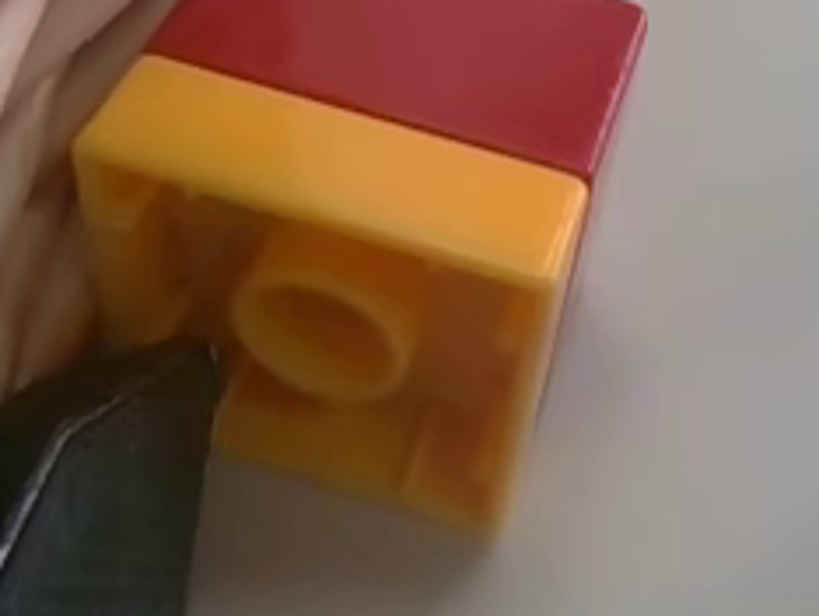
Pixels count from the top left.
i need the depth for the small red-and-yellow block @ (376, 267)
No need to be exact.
9 cm
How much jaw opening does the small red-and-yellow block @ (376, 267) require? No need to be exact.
3 cm
